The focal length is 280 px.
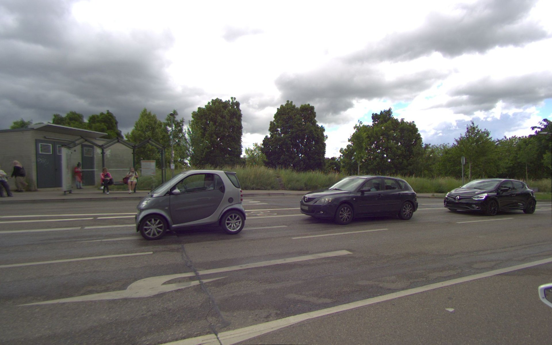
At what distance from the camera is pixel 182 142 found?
25681 mm

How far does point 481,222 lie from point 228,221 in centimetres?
733

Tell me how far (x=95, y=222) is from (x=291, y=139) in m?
24.7

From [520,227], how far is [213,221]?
8.27 metres

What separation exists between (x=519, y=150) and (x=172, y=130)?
133 feet

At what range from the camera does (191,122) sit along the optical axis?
1055 inches

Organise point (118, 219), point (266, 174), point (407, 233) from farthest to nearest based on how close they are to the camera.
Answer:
point (266, 174)
point (118, 219)
point (407, 233)

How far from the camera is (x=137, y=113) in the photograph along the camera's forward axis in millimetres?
35259

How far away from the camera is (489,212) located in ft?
34.6

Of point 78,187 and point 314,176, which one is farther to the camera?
point 314,176

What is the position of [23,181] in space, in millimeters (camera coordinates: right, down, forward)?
(-13867, 363, 15414)

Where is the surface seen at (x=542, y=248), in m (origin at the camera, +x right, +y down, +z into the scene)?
(5.30, 1.42, 5.66)

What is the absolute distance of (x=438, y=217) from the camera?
9.27m

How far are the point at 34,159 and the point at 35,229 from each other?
42.6 feet

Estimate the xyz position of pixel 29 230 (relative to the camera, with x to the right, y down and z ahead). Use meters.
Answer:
(-5.77, 1.24, 6.56)

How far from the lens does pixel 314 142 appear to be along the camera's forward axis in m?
31.4

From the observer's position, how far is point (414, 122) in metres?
33.6

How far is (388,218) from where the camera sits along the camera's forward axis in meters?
8.90

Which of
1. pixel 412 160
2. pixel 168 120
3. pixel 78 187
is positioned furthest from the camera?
pixel 412 160

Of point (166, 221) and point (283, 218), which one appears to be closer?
point (166, 221)

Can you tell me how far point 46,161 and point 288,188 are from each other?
1485cm

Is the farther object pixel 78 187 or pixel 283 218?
pixel 78 187

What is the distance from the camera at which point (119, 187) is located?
1702 cm
